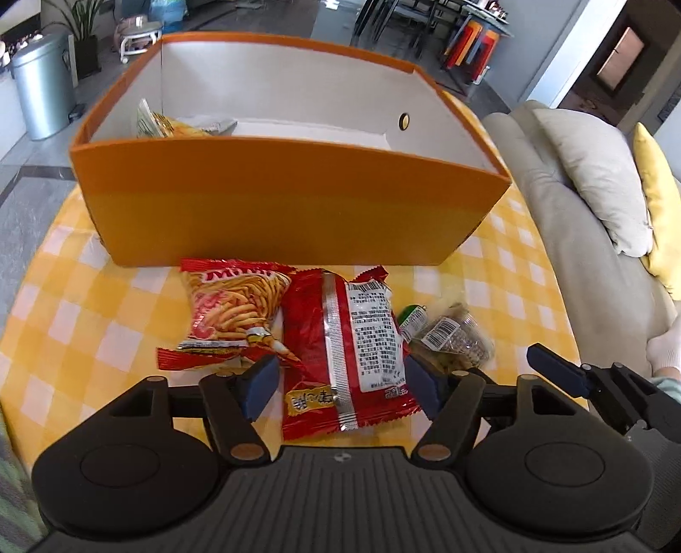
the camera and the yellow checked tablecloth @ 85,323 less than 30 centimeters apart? Yes
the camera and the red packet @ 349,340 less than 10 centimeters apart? No
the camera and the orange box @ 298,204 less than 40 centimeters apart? Yes
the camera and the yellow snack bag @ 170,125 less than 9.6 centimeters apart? No
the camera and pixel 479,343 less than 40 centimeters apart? Yes
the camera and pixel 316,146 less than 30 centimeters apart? Yes
